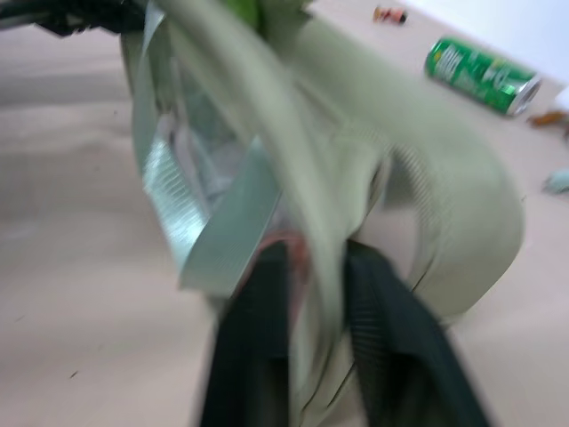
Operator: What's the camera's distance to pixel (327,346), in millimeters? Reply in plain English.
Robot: The distance between the lens and pixel (327,346) is 86 mm.
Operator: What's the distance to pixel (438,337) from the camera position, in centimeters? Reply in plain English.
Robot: The estimated depth of pixel (438,337) from the camera is 6 cm.
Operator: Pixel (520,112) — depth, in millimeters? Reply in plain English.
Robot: Seen from the camera, pixel (520,112) lies at a depth of 461 mm.
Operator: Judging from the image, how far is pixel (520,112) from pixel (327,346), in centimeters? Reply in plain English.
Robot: Pixel (520,112) and pixel (327,346) sit about 51 cm from each other.
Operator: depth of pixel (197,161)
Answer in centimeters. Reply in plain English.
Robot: The depth of pixel (197,161) is 19 cm.
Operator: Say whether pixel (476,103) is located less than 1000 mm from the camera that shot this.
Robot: Yep
